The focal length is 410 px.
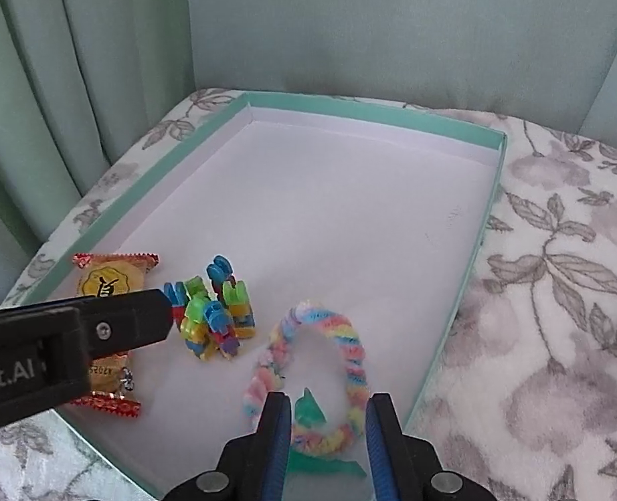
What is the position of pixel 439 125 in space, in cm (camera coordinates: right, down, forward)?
(9.7, -9.6, 28.9)

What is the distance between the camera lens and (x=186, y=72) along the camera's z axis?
42.3cm

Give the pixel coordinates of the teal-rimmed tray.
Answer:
[458,287]

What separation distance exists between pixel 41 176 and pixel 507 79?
1.318 feet

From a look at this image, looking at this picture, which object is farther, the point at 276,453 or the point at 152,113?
the point at 152,113

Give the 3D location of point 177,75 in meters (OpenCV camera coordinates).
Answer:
(-0.147, -0.199, 0.419)

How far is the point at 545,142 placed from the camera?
300 mm

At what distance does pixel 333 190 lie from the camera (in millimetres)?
282

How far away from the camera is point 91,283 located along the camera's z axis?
208mm

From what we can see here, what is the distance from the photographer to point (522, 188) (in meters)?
0.266

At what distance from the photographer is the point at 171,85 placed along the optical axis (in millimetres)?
416

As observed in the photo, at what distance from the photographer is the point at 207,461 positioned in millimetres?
165

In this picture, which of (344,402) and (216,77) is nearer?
(344,402)

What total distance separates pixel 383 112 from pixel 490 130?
0.084m

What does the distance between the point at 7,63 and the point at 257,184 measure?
23.2 cm

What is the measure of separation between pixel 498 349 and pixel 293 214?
153mm

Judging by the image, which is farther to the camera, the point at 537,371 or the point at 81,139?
the point at 81,139

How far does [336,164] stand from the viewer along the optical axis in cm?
30.3
